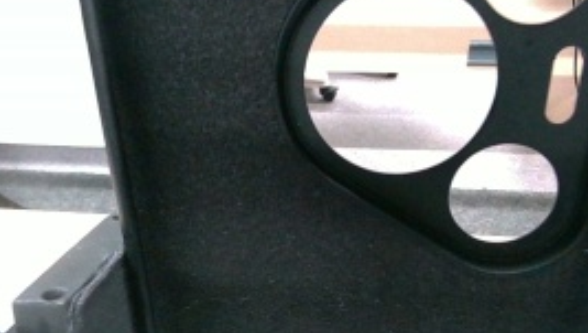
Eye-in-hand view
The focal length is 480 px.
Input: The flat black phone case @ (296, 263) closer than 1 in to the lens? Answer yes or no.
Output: no
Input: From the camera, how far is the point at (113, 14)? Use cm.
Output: 6 cm
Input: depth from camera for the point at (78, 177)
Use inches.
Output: 62 in
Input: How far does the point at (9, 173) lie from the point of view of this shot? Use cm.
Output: 161 cm
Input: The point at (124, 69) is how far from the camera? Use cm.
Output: 7 cm
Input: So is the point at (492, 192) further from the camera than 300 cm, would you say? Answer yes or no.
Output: no
